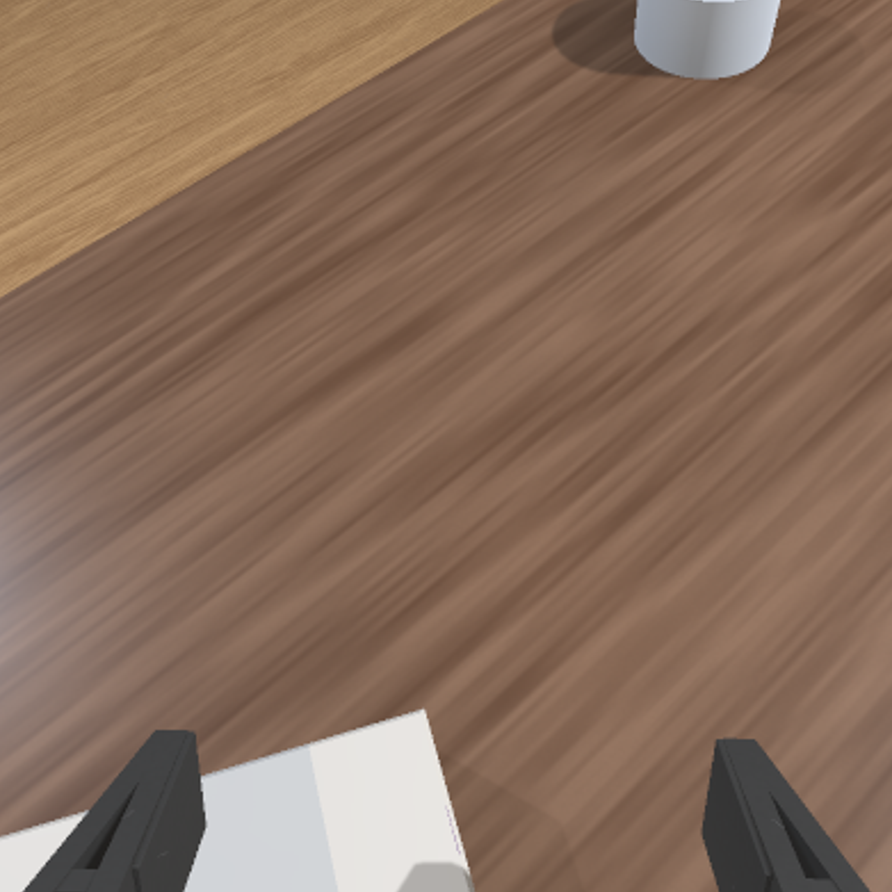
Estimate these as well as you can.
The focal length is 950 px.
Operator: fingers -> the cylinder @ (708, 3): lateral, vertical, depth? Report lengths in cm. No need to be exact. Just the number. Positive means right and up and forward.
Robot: [6, 9, 19]
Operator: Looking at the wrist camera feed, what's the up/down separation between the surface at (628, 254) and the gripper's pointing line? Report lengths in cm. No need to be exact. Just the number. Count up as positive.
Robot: 4
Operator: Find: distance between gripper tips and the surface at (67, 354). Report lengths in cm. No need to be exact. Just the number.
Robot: 16
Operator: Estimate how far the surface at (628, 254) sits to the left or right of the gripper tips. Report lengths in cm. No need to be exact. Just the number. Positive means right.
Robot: 4
